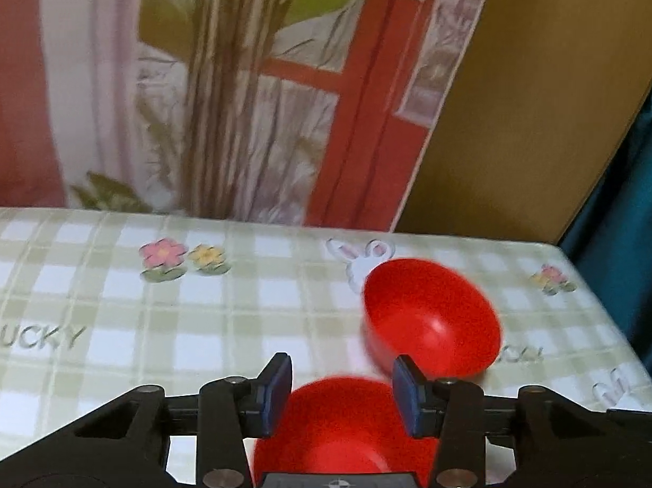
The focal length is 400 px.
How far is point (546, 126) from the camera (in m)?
0.428
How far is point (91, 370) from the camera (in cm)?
23.0
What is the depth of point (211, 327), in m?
0.288
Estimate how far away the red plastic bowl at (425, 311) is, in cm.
33.3
